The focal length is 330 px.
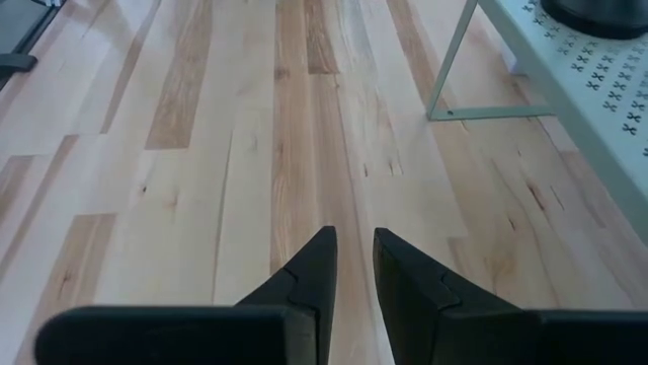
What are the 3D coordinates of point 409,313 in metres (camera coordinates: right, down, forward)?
(0.018, 0.028, 0.072)

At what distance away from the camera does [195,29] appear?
459 millimetres

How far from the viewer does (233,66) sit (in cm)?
41.6

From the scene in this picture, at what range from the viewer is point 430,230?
0.294 metres

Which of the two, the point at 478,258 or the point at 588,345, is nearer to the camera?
the point at 588,345

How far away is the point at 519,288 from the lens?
267mm

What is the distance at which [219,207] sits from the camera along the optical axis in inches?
11.85

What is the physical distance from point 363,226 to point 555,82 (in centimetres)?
17.4

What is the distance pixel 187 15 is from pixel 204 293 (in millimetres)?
414

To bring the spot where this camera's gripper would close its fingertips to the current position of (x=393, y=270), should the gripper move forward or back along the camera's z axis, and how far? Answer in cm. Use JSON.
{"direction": "back", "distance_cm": 2.8}

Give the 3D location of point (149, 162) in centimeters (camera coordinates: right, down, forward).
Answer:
(-17.5, -2.1, 32.7)

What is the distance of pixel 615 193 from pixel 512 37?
11.8 centimetres

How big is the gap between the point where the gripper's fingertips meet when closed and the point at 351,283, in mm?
168

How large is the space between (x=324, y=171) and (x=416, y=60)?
0.725ft

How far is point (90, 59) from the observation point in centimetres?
41.6

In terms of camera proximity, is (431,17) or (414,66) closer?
(414,66)

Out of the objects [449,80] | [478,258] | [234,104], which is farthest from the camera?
[449,80]

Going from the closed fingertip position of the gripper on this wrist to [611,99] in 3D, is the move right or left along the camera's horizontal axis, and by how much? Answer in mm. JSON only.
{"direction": "right", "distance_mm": 138}

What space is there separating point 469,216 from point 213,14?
445 mm

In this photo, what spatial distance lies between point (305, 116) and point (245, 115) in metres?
0.067

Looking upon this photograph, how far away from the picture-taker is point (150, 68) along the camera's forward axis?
0.408m

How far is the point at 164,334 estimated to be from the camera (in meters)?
0.035

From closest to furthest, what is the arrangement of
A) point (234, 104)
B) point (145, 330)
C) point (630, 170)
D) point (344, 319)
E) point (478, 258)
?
point (145, 330)
point (630, 170)
point (344, 319)
point (478, 258)
point (234, 104)

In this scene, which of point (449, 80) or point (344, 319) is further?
point (449, 80)

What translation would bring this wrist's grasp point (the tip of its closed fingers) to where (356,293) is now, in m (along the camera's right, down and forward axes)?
(0.015, 0.068, 0.151)

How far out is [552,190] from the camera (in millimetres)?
322

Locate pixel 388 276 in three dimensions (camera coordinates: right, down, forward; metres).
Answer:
(0.017, 0.024, 0.086)
